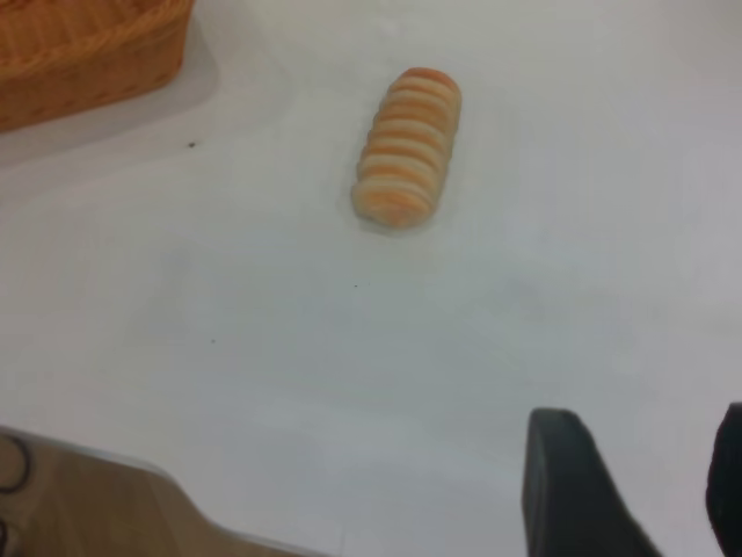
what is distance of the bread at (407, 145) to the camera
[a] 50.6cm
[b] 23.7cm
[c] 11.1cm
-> a
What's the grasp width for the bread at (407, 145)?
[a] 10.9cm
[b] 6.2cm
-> b
